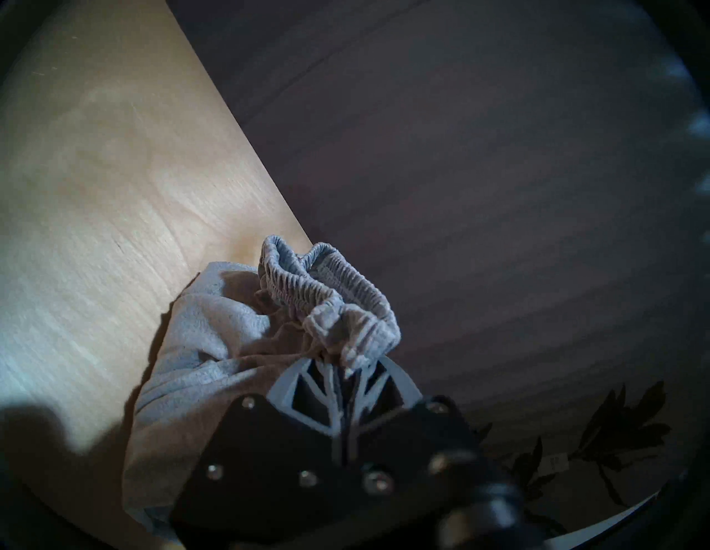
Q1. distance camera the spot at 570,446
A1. The spot at 570,446 sits about 93.3 centimeters away.

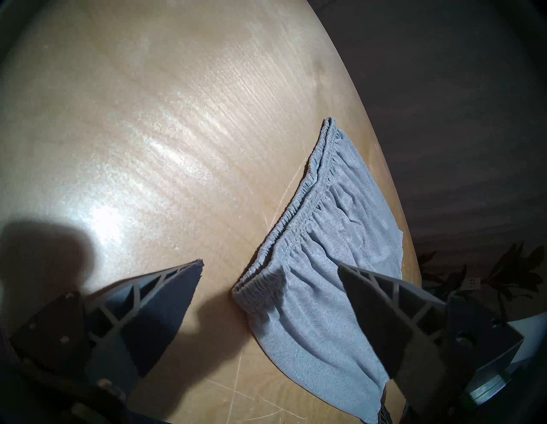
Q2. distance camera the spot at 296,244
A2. The spot at 296,244 sits about 18.0 centimeters away.

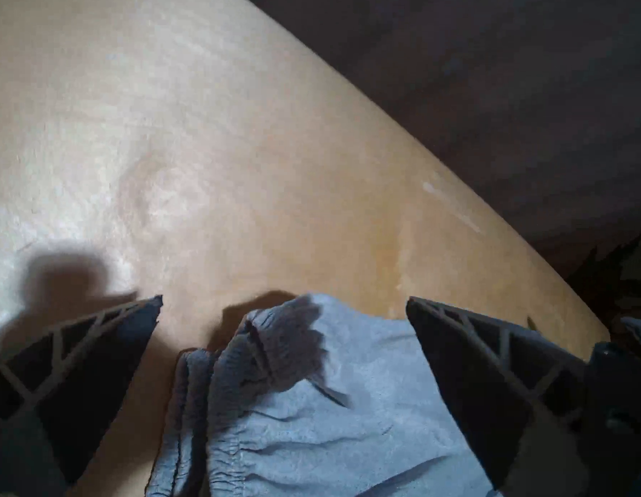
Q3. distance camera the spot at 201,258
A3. The spot at 201,258 sits about 20.0 centimeters away.

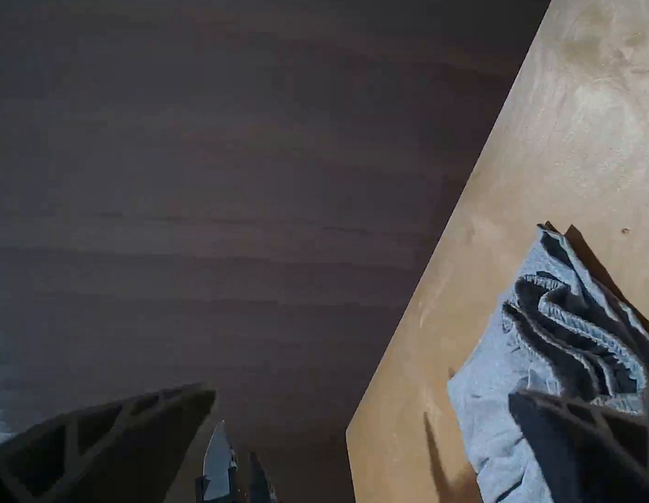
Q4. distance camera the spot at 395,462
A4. The spot at 395,462 sits about 66.3 centimeters away.

